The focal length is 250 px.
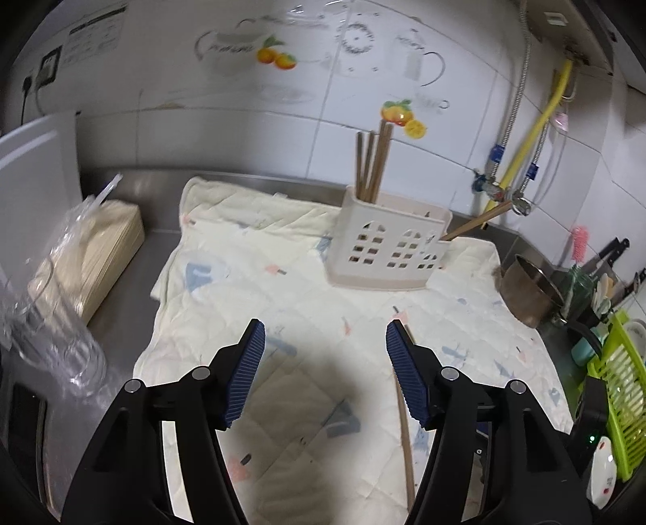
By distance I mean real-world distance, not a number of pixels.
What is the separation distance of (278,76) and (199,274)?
0.326 m

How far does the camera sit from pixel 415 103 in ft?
1.195

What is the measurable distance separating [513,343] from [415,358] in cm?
44.6

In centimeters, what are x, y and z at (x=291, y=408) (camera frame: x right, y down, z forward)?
(-3.4, 14.7, 21.5)

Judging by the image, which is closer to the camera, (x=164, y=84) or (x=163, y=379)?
(x=163, y=379)

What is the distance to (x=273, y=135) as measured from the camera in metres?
0.371

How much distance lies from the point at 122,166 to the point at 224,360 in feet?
1.567

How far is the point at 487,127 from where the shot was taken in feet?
1.305

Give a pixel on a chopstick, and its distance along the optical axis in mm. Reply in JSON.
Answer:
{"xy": [406, 436], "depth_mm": 207}

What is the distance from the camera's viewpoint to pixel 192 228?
0.374 meters

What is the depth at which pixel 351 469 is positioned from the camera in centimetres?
17.1

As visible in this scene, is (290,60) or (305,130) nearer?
(290,60)

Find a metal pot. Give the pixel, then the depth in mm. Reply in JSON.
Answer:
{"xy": [529, 291], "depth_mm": 391}

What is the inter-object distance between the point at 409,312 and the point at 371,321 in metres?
0.074

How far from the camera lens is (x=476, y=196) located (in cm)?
50.6

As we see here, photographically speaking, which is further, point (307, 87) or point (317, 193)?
point (317, 193)

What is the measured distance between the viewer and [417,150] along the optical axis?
1.391 ft

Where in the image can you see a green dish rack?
[618,396]

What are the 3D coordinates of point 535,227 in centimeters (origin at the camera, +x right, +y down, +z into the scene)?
(62.4, -9.8, 53.5)

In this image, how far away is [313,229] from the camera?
0.435m
